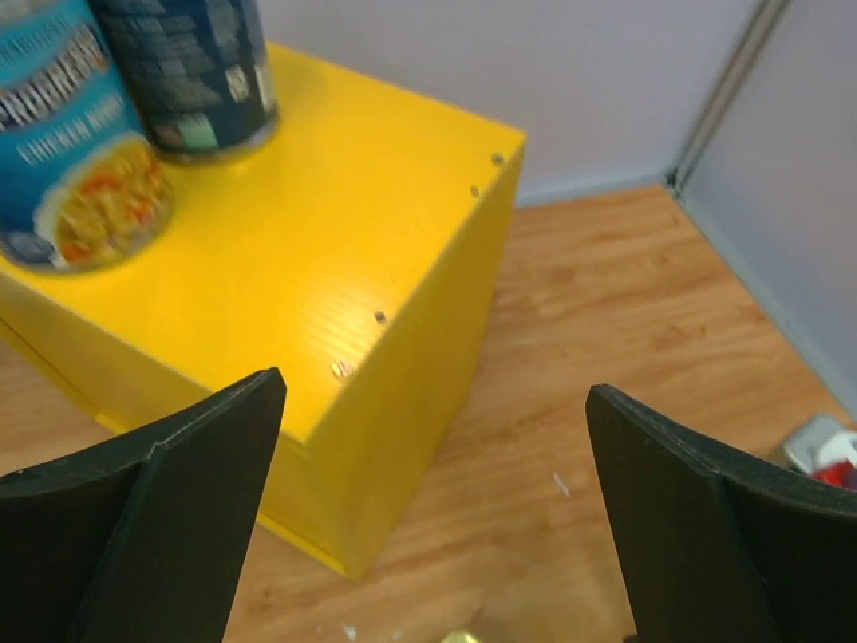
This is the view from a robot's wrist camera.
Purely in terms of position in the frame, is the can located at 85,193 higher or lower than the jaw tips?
higher
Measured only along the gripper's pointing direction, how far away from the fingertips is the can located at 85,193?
10.0 cm
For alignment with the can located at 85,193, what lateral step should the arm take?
15.2 cm to the left
